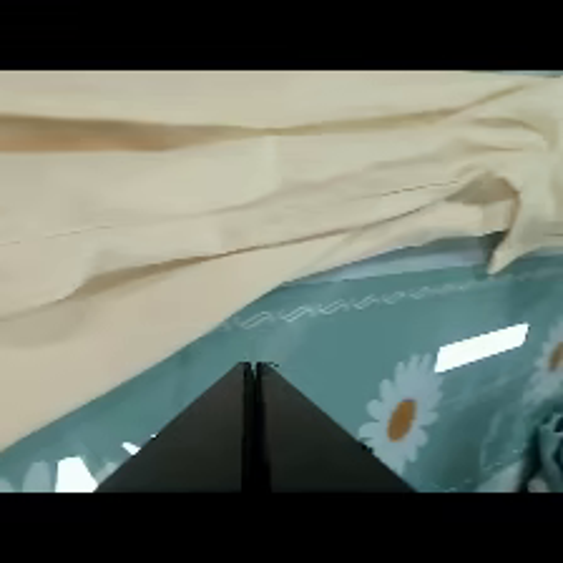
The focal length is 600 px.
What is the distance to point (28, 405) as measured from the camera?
26.3 cm

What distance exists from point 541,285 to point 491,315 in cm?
9.9

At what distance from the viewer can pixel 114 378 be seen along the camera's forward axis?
0.286m

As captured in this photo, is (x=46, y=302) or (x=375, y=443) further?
(x=375, y=443)

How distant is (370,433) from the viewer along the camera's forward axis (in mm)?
484

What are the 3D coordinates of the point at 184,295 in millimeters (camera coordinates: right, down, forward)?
(-38, 2, 299)

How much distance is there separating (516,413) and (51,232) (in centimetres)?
58.3

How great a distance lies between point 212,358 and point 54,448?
0.097 metres

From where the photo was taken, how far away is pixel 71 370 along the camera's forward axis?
273 millimetres

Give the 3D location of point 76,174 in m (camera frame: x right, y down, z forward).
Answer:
(-0.079, -0.050, 0.256)

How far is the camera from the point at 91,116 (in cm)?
24.8

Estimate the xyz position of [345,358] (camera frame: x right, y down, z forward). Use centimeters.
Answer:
(5.9, 4.8, 43.1)

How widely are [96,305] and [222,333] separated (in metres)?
0.088

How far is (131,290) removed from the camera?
0.286 m

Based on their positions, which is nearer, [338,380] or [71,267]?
[71,267]

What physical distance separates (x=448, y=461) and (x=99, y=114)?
0.486m

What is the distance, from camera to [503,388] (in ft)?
2.080

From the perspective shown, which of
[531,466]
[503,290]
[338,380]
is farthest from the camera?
[531,466]

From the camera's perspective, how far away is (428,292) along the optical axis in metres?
0.481

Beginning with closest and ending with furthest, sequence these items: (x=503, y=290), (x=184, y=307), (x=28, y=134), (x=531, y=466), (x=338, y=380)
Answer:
(x=28, y=134)
(x=184, y=307)
(x=338, y=380)
(x=503, y=290)
(x=531, y=466)

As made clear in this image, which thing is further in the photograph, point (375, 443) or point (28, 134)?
point (375, 443)

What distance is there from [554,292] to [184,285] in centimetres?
50.2

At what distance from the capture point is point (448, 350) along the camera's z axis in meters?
0.531
